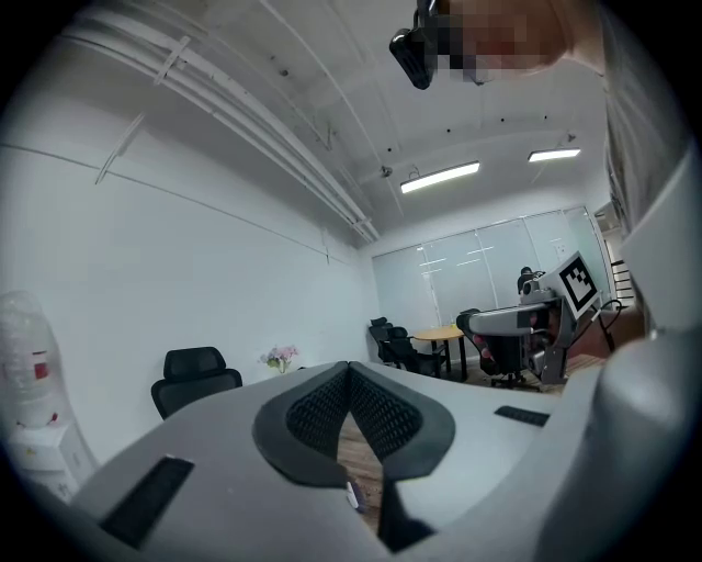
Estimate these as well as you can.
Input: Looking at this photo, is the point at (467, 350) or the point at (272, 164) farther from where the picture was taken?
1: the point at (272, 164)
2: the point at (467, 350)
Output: 2
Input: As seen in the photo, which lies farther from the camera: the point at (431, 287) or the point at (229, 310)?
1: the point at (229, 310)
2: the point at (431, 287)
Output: 2
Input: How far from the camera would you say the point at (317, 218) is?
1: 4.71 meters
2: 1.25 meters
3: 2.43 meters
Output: 3
